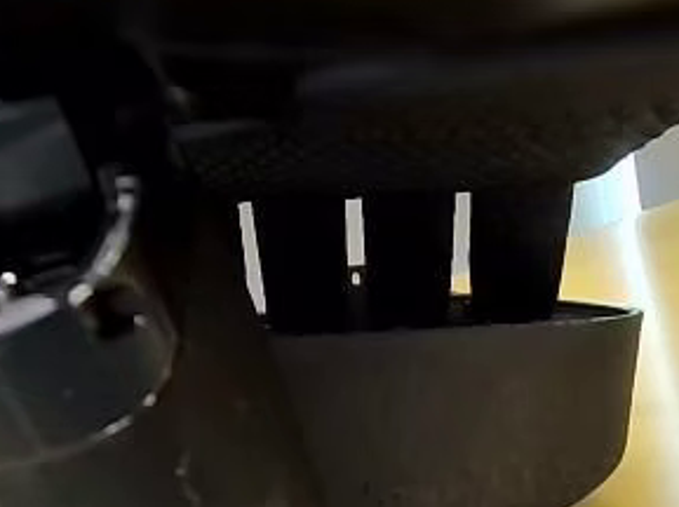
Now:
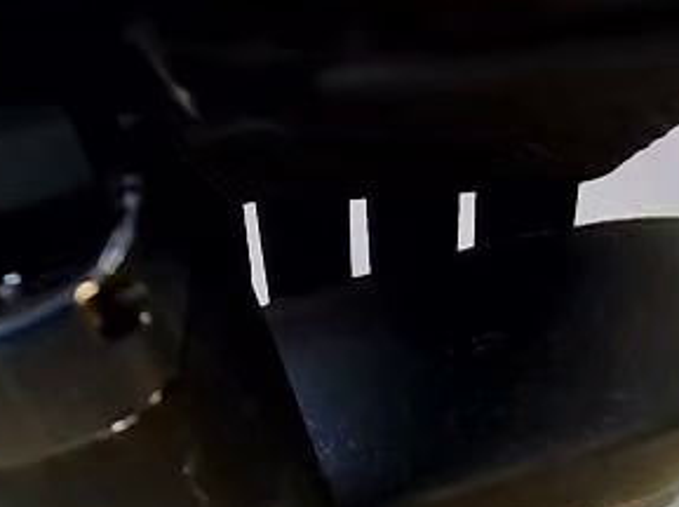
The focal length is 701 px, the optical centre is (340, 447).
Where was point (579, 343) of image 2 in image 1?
moved
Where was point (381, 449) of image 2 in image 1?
moved
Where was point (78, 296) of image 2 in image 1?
on the gripper
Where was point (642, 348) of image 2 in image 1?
moved
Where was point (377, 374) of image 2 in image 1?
moved
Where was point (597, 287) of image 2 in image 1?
moved
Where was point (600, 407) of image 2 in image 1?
moved
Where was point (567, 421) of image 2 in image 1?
moved
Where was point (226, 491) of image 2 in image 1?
on the gripper
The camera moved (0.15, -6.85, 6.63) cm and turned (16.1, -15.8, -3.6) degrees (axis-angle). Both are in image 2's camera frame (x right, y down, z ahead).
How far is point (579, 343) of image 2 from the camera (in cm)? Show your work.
Match in image 1: it moved, so can't triangulate
Estimated depth ≈ 8.8 cm
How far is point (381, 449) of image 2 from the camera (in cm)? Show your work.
Match in image 1: it moved, so can't triangulate
Estimated depth ≈ 8.3 cm
